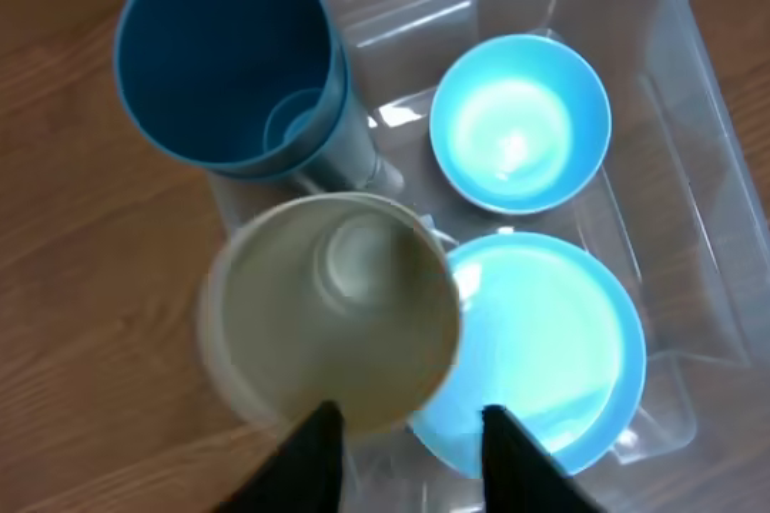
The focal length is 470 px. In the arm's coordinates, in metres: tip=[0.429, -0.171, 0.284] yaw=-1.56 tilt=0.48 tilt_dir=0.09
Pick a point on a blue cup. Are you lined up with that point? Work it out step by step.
Blue cup: pixel (519, 118)
Spot straight below the gripper: (427, 307)
Gap right in the image ≈ 0.065 m
Gap up in the image ≈ 0.141 m
Image right, in the arm's axes = (cos(yaw), sin(yaw)) = (cos(-1.56), sin(-1.56)) = (0.011, -1.000)
Image up, in the arm's axes = (-sin(yaw), cos(yaw)) = (1.000, 0.011)
Move = gap right × image right + gap up × image up = 0.065 × (0.011, -1.000) + 0.141 × (1.000, 0.011) = (0.142, -0.063) m
New position = tip + move = (0.429, -0.171) + (0.142, -0.063) = (0.571, -0.234) m
Length of the move = √(0.142² + (-0.063)²) = 0.155 m
Lined up (within 0.02 m)? 0.155 ≥ 0.02, so no
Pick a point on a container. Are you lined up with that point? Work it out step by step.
Container: pixel (732, 446)
Spot straight below the gripper: (427, 307)
Gap right in the image ≈ 0.248 m
Gap up in the image ≈ -0.109 m
Image right, in the arm's axes = (cos(yaw), sin(yaw)) = (cos(-1.56), sin(-1.56)) = (0.011, -1.000)
Image up, in the arm's axes = (-sin(yaw), cos(yaw)) = (1.000, 0.011)
Move = gap right × image right + gap up × image up = 0.248 × (0.011, -1.000) + (-0.109) × (1.000, 0.011) = (-0.106, -0.249) m
New position = tip + move = (0.429, -0.171) + (-0.106, -0.249) = (0.323, -0.420) m
Length of the move = √((-0.106)² + (-0.249)²) = 0.271 m
Lined up (within 0.02 m)? 0.271 ≥ 0.02, so no
